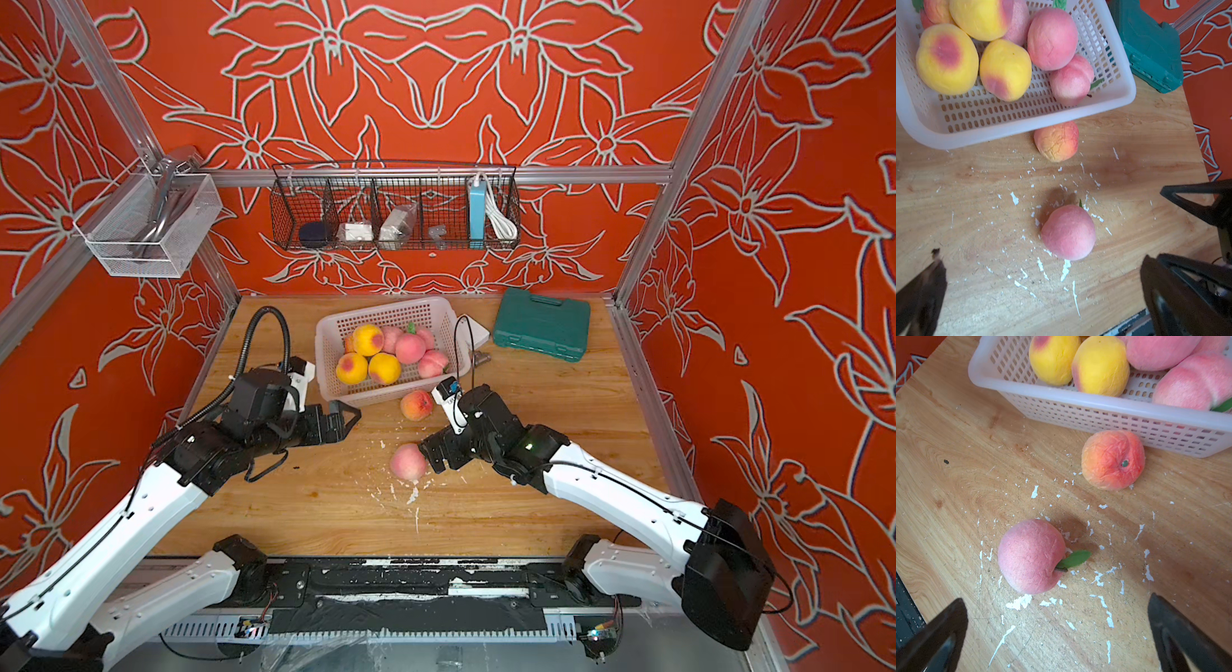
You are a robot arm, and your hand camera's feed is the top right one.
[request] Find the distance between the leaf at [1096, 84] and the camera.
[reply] It's roughly 36.4 centimetres from the lens.
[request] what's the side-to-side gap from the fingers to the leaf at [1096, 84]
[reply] That's 11.7 centimetres to the right.
